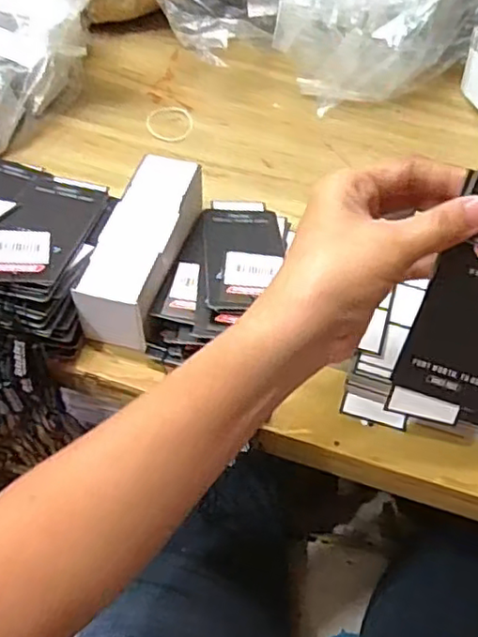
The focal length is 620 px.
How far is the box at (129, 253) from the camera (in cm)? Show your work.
Edge pixels: (174, 158), (100, 342)
Actual size ≈ 12.0 cm
Size in pixels = √((174 - 100)² + (342 - 158)²) = 198 px
Depth = focal length × actual size / size in pixels = 620 × 12.0 / 198 = 37.6 cm
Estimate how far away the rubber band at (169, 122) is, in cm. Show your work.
Edge pixels: (145, 124), (194, 124)
Actual size ≈ 3.9 cm
Size in pixels = 194 - 145 = 49 px
Depth = focal length × actual size / size in pixels = 620 × 3.9 / 49 = 49.3 cm
